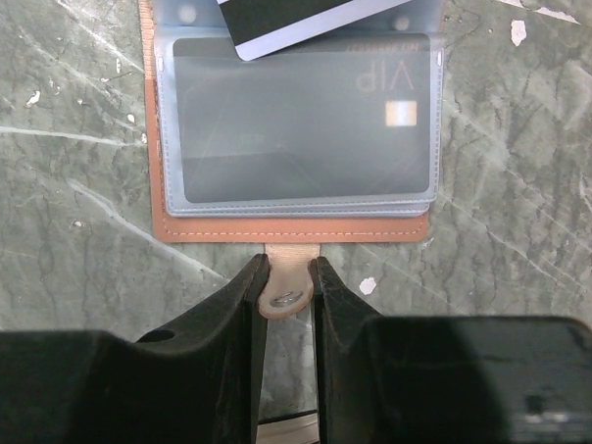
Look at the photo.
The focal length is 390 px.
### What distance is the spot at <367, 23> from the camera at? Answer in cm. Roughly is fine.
Approx. 13 centimetres

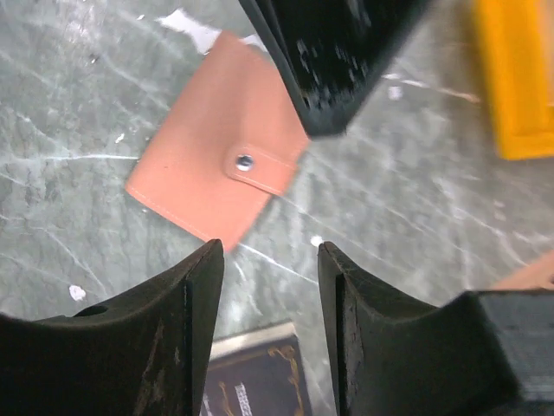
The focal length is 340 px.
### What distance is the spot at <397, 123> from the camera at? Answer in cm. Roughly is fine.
Approx. 23 centimetres

